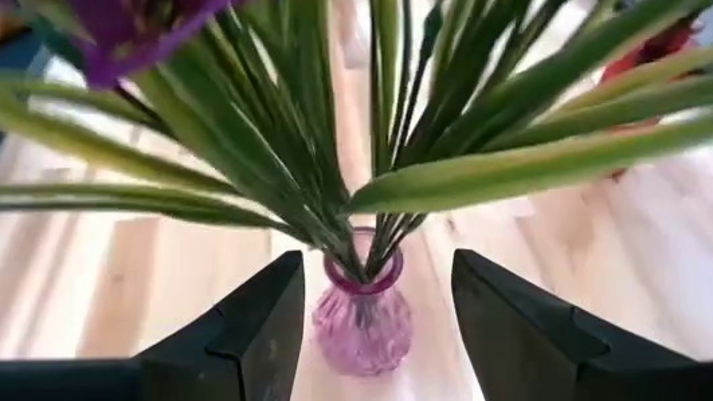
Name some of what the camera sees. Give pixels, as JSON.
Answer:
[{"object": "pink vase", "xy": [363, 326]}]

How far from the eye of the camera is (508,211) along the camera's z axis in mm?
362

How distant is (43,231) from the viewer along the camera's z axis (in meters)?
0.355

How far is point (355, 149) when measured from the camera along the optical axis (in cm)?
41.1

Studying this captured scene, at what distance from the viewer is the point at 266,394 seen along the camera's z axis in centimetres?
7.0

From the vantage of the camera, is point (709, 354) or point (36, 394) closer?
point (36, 394)

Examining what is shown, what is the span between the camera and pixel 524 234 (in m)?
0.346

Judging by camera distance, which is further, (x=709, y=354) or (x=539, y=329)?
(x=709, y=354)

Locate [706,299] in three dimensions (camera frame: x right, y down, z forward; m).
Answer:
(0.242, 0.069, 0.307)

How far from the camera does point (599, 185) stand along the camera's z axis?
37.9 centimetres

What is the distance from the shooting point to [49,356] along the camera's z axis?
284 mm

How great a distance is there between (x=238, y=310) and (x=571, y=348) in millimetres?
51

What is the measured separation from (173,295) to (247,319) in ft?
0.907

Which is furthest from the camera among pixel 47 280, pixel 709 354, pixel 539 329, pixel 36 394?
pixel 47 280

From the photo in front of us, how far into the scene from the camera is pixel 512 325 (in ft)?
0.249

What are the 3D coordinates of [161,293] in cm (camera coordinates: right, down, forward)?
(-14.4, 6.8, 31.5)

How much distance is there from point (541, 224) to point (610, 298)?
72mm

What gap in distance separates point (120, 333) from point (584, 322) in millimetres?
311
